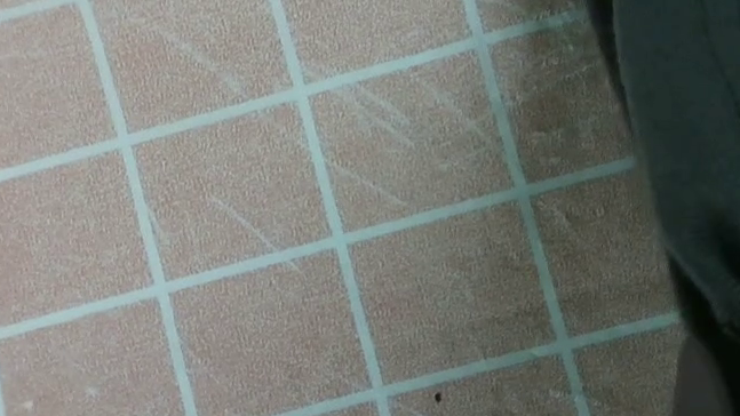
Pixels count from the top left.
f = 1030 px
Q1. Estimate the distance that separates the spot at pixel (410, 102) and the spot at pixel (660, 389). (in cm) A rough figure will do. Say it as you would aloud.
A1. Nine centimetres

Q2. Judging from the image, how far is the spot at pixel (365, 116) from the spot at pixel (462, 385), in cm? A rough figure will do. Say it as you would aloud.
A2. Seven centimetres

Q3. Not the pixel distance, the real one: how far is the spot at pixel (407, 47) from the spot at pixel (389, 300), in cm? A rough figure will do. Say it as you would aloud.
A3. Six centimetres

